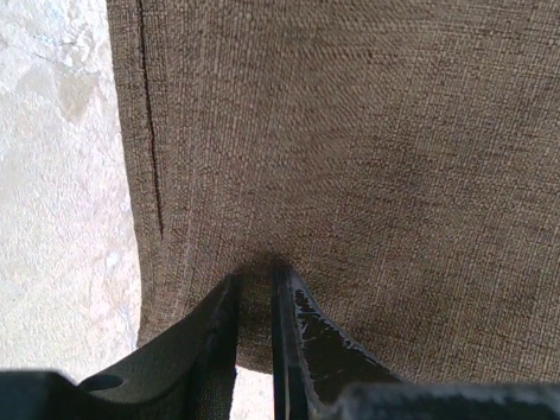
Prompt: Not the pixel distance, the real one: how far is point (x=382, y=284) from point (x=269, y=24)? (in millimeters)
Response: approx 78 mm

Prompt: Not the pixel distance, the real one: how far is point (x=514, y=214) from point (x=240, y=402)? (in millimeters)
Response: approx 111 mm

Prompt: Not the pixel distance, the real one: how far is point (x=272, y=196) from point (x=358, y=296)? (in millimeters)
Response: approx 39 mm

